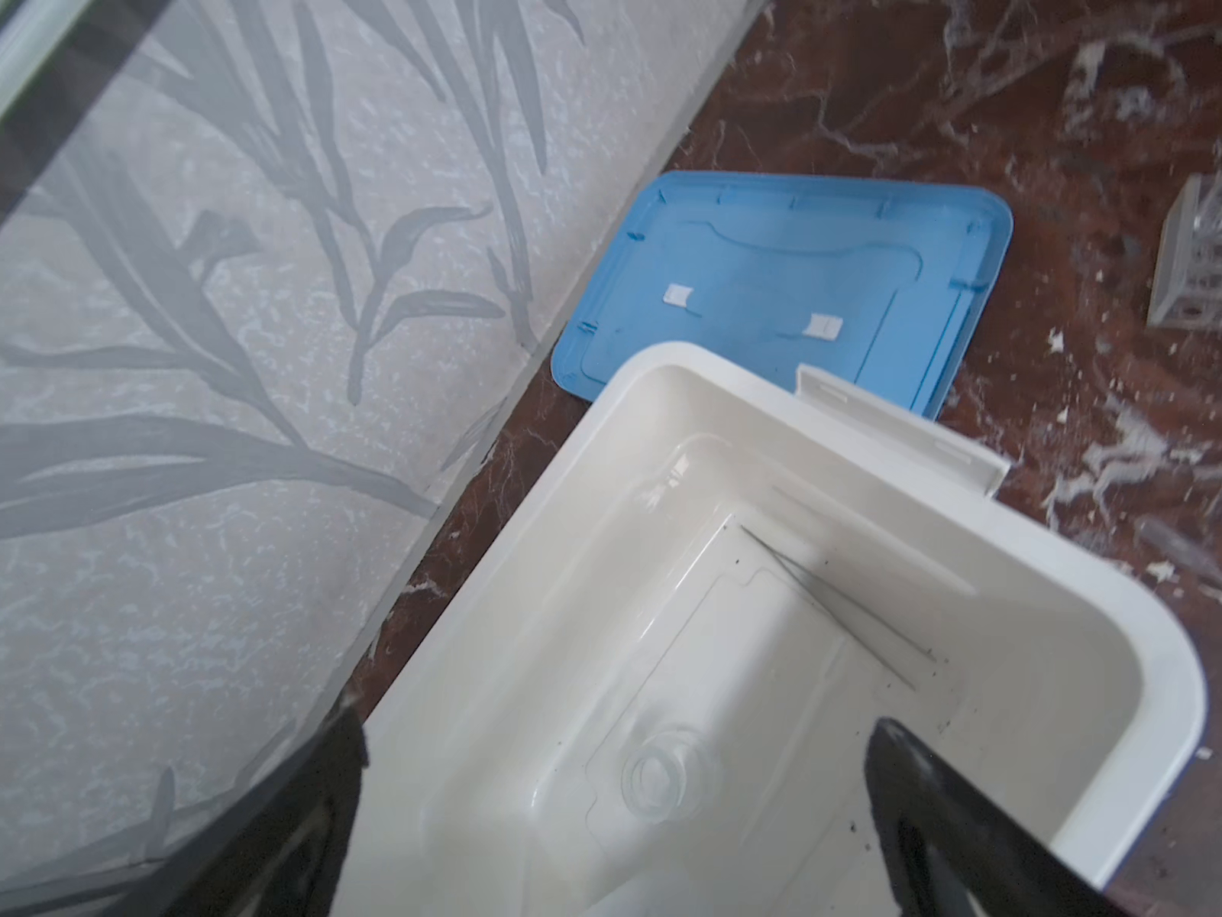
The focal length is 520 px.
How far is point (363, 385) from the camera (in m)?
0.46
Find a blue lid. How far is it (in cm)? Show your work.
Pixel: (842, 275)
Edge pixels: (589, 282), (985, 302)
Apparent span = √((985 - 589)² + (302 - 282)²) = 397 px
True span ≈ 34.0 cm
Distance = focal length · true span / apparent span = 520 · 34.0 / 397 = 44.5 cm
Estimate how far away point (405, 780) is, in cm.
29.2
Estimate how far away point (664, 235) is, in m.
0.53
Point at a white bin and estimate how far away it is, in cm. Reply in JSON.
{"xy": [761, 571], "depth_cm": 37.2}
